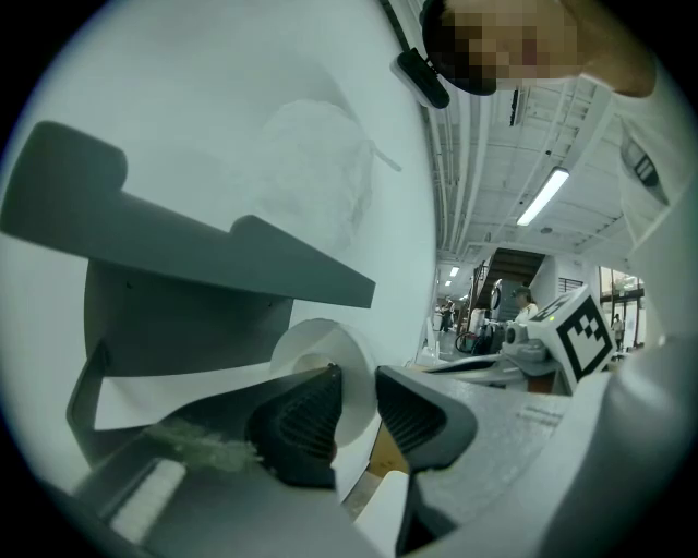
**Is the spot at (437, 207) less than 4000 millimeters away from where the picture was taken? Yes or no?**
Yes

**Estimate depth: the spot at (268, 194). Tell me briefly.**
That's 124 millimeters.

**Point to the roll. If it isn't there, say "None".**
(317, 347)

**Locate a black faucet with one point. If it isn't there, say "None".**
None

